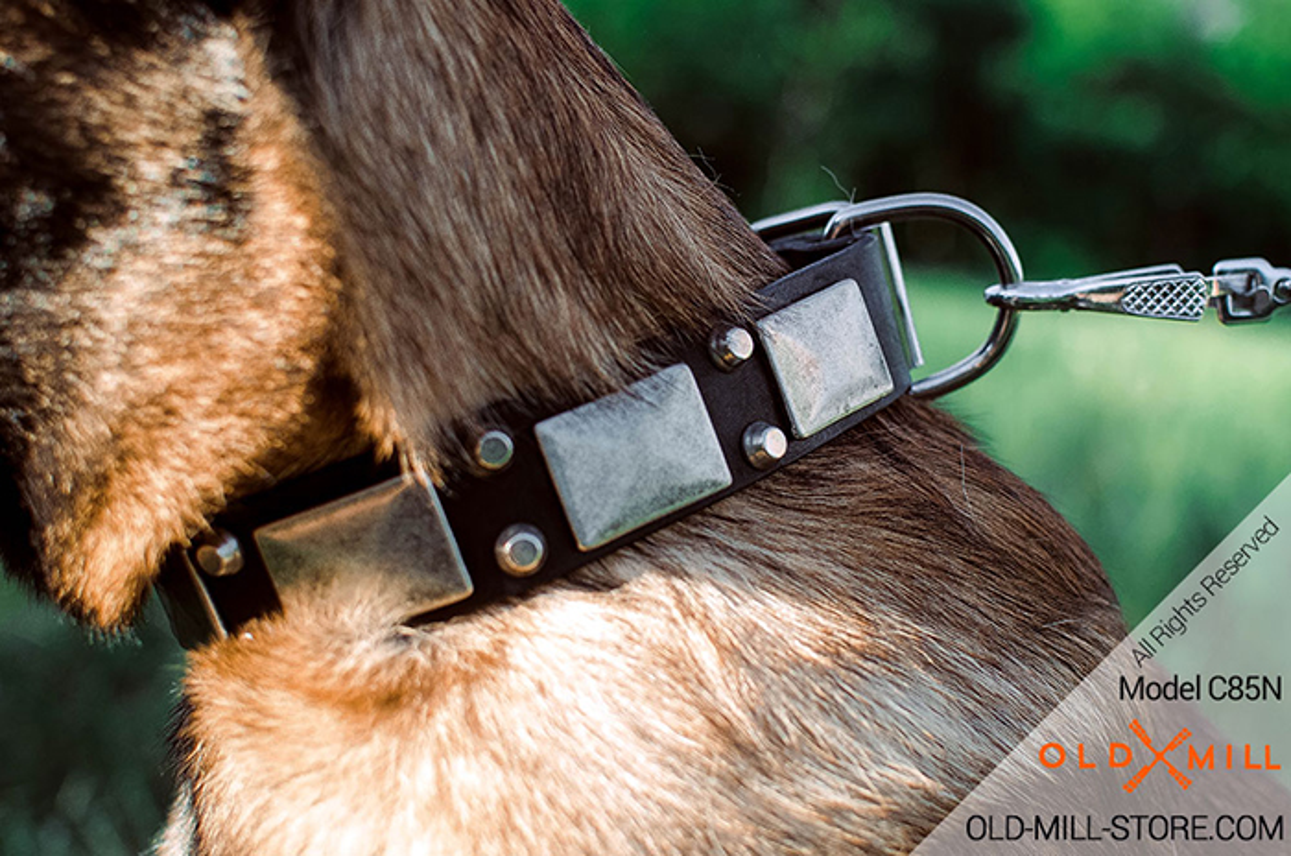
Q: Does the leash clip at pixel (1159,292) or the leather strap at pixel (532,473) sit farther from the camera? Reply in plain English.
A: Seen from the camera, of the leash clip at pixel (1159,292) and the leather strap at pixel (532,473) the further one is the leash clip.
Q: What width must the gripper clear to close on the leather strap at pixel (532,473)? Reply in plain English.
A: The physical width of the leather strap at pixel (532,473) comes out to 1.3 inches.
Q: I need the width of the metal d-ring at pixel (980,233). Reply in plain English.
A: A grasp on the metal d-ring at pixel (980,233) requires a jaw opening of about 1.9 inches.
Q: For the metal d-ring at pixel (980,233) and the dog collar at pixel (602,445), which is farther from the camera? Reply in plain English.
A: Ranking the metal d-ring at pixel (980,233) and the dog collar at pixel (602,445) by depth, the farther comes out as the metal d-ring.
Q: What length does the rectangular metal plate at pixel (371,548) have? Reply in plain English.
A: Physically, the rectangular metal plate at pixel (371,548) is about 1.7 inches in length.
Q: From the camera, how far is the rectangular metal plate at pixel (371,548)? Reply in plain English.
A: The depth of the rectangular metal plate at pixel (371,548) is 13.2 inches.
